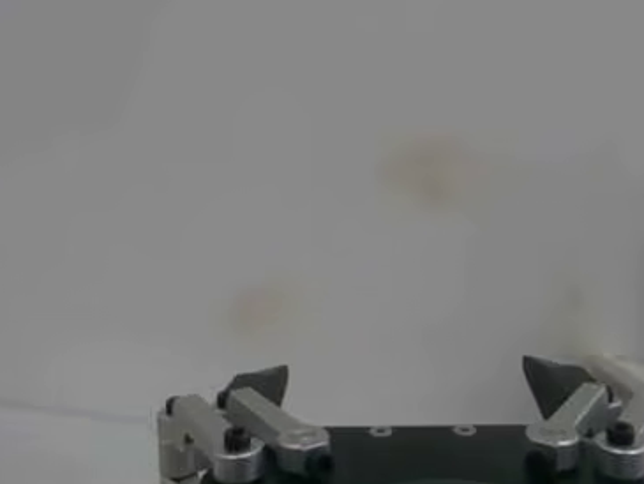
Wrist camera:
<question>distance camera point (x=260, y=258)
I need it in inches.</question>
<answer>24.7</answer>
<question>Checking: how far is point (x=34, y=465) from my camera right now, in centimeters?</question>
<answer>52.3</answer>
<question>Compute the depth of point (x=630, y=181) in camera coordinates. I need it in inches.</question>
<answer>25.4</answer>
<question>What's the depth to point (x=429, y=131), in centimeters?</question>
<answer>62.3</answer>
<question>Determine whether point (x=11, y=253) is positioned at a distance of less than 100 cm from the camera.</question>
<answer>Yes.</answer>
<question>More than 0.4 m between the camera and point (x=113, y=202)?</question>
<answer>Yes.</answer>
